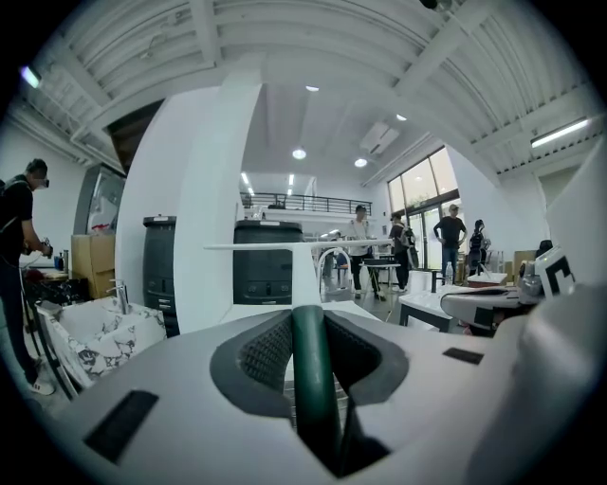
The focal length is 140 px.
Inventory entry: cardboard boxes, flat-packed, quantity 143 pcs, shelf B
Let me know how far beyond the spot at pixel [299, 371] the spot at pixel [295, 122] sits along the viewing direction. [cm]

425

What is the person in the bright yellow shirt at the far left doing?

The person at the far left is wearing a black shirt, not a yellow one, and is standing with their hands held out in front of them.

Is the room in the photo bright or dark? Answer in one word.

Bright

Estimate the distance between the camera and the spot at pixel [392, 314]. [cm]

163

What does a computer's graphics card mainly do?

Renders images for display

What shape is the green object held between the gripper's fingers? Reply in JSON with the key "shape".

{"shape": "cylinder"}

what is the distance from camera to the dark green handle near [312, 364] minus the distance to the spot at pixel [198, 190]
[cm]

-47

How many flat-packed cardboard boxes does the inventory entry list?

The entry lists 143 pieces.

